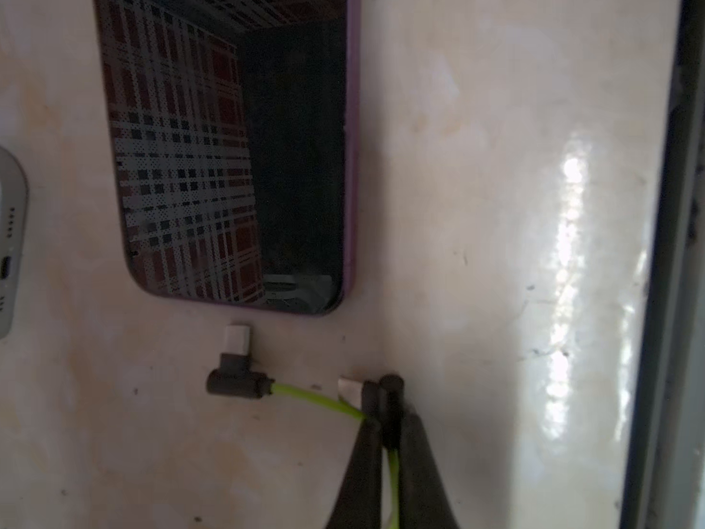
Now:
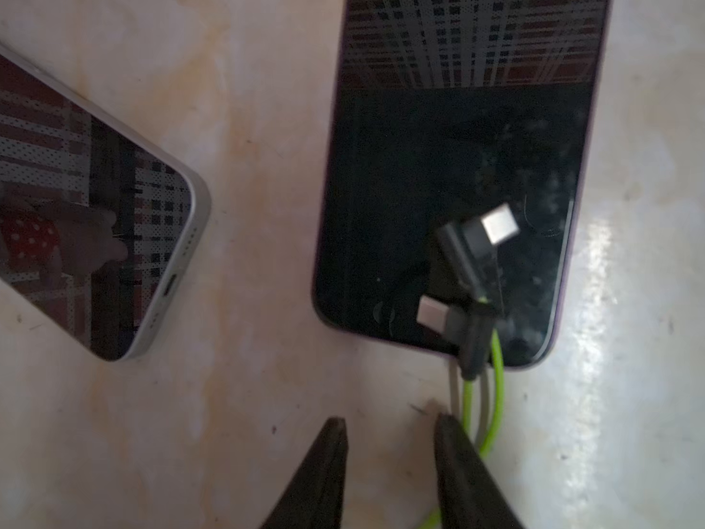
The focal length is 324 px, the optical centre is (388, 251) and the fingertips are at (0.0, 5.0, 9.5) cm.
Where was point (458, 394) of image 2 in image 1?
[285, 343]
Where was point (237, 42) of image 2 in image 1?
out of view
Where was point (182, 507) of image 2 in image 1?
[76, 464]
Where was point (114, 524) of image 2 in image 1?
[25, 484]
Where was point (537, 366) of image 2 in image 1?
[344, 310]
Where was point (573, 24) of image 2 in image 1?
out of view
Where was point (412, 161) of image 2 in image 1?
[194, 115]
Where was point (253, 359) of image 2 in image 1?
[102, 330]
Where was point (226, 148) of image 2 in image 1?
[26, 117]
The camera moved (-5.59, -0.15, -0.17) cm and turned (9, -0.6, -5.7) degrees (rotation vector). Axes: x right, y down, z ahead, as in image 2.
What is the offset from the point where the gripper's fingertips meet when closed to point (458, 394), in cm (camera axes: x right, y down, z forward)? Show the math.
Match in image 1: (285, 343)
Lens distortion: small
Without the rotation = (285, 343) rotated by (-9, 0.6, 5.7) degrees = (271, 389)
Disparity in x = 271 - 458 = -187 px
Pixels from centre = 271 - 388 = -117 px
Depth = (focal length * move right - pixels from centre * move ahead) / disparity = (324 * (-5.59) - (-117) * (-0.17)) / (-187) = (-1811.16 - 19.89) / (-187) = -1831.05 / (-187) = 9.8 cm
Right of the camera ≈ 2.1 cm
Down from the camera ≈ 4.1 cm
Offset = (right, down, depth) - fingertips = (2.1, 4.1, 9.8) - (0.0, 5.0, 9.5) = (2.1, -0.9, 0.3) cm
Between the fingers? maybe
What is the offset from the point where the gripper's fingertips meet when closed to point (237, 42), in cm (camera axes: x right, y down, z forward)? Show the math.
Match in image 1: out of view, so can't triangulate
Depth by eye ≈ 11.2 cm
Right of the camera ≈ -5.2 cm
Down from the camera ≈ -6.8 cm
Offset = (right, down, depth) - fingertips = (-5.2, -6.8, 11.2) - (0.0, 5.0, 9.5) = (-5.2, -11.8, 1.7) cm
Between the fingers? no
